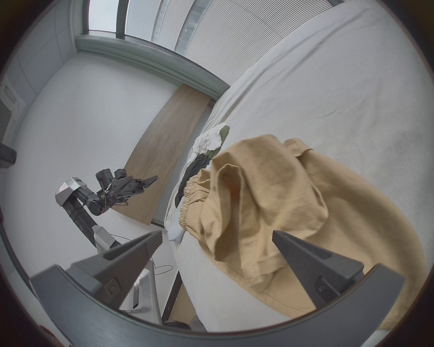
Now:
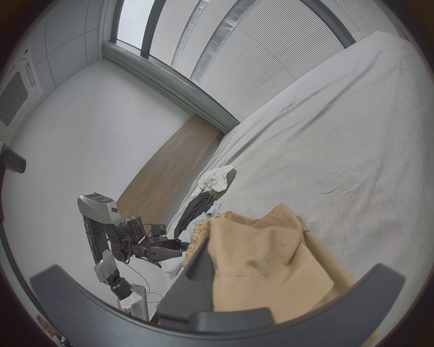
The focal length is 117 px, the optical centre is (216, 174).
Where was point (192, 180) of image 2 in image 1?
[188, 149]
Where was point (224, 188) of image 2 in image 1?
[219, 145]
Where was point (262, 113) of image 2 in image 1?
[252, 71]
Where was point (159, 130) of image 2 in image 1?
[147, 106]
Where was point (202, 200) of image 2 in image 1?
[198, 162]
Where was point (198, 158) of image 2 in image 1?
[191, 128]
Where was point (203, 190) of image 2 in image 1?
[198, 154]
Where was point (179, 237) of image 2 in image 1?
[179, 203]
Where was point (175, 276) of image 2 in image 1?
[179, 244]
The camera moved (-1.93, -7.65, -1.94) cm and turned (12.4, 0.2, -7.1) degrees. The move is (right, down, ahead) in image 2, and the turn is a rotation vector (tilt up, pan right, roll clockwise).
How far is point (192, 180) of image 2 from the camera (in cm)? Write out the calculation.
In image 1: (188, 149)
Lens distortion: small
Without the rotation = (188, 149) rotated by (-12.4, -0.2, 7.1) degrees = (190, 171)
Disparity in y = 171 - 180 = -9 px, too small to triangulate
Depth ≈ 115.2 cm
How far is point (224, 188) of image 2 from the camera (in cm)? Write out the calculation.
In image 1: (219, 145)
Lens distortion: small
Without the rotation = (219, 145) rotated by (-12.4, -0.2, 7.1) degrees = (220, 171)
Disparity in y = 171 - 188 = -17 px
Pixels from centre = 171 - 174 = -3 px
Depth = (focal length × move down - pixels from centre × move ahead) / disparity = (117 × (-7.65) - (-3) × (-1.94)) / (-17) = (-895.05 - 5.82) / (-17) = -900.87 / (-17) = 53.0 cm
